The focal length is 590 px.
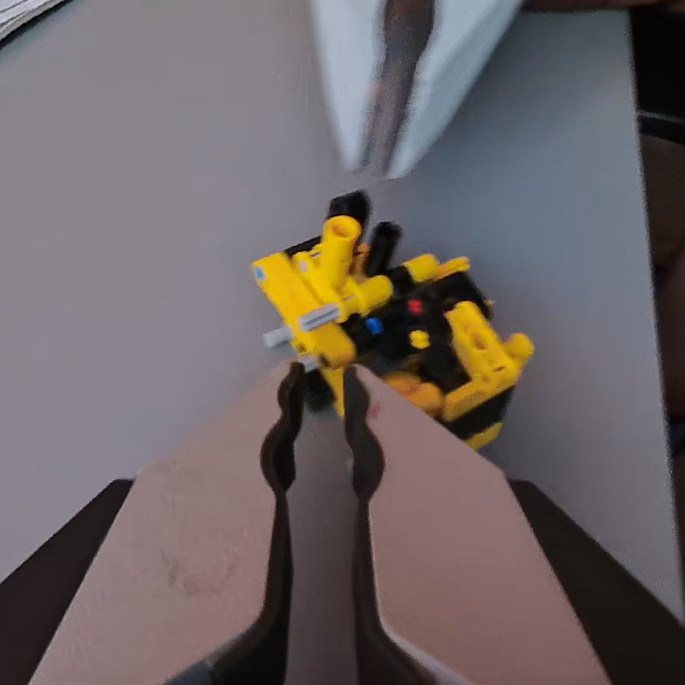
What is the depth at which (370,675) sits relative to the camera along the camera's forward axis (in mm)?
71

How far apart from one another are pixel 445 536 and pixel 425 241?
0.160 meters

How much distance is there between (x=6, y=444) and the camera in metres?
0.159

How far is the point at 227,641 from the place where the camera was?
6.5 centimetres

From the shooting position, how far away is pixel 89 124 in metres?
0.227

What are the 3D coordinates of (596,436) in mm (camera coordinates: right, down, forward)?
(84, 33, 196)

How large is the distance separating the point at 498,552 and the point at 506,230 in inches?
7.04

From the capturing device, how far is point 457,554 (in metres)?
0.079

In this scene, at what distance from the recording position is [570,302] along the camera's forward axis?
22.5cm

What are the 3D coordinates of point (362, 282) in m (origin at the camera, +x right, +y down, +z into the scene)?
(0.005, -0.013, 0.154)

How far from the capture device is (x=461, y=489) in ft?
0.300

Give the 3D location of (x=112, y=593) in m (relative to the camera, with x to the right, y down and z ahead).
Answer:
(-0.029, 0.033, 0.071)

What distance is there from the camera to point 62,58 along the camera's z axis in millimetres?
243

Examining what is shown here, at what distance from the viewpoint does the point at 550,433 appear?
19.3cm
